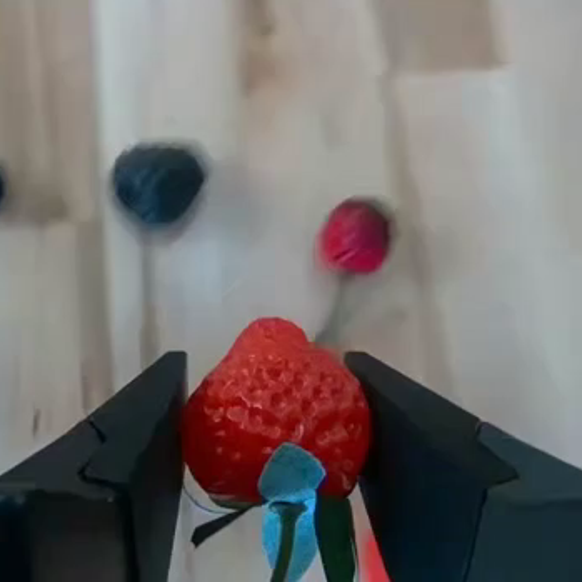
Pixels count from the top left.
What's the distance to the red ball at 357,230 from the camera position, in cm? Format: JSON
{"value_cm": 14.3}

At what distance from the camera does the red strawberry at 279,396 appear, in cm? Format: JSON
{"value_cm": 8.4}

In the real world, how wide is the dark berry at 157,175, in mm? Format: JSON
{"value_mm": 23}

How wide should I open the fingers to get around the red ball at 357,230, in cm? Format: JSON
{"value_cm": 2.0}

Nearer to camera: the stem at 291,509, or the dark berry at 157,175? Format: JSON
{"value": "stem"}

